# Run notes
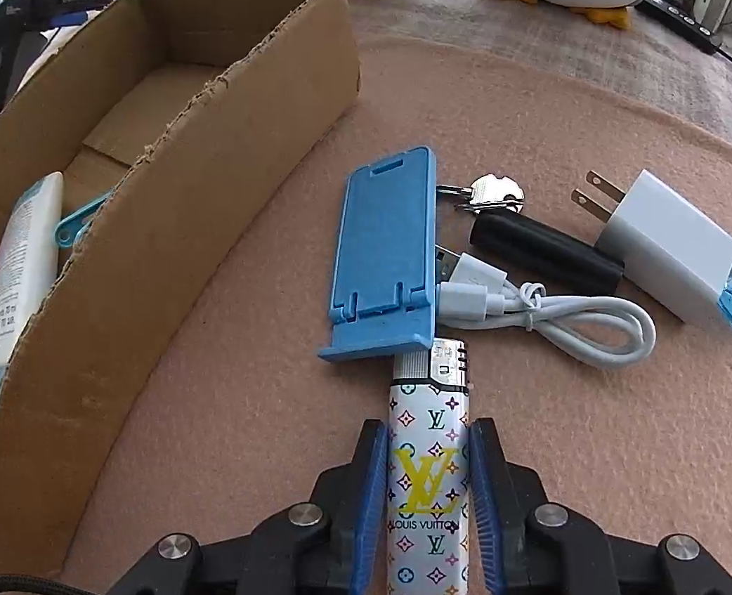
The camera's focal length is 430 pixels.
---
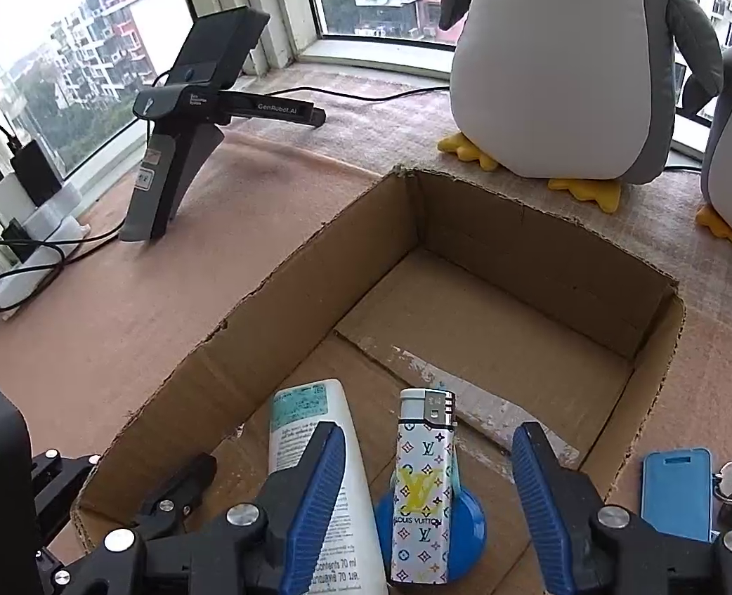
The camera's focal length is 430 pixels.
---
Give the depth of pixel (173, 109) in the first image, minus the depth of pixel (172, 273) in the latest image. -114 millimetres.
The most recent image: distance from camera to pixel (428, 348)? 229 millimetres.
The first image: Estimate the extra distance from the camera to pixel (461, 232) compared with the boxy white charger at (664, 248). 37 millimetres.
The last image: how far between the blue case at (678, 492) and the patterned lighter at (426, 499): 120 millimetres.
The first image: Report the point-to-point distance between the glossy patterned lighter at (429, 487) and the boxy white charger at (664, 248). 103 millimetres.
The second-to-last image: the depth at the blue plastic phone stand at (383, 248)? 138 millimetres.
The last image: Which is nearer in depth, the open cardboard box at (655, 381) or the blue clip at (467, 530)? The open cardboard box.
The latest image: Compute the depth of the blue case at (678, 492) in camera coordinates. 146 millimetres.
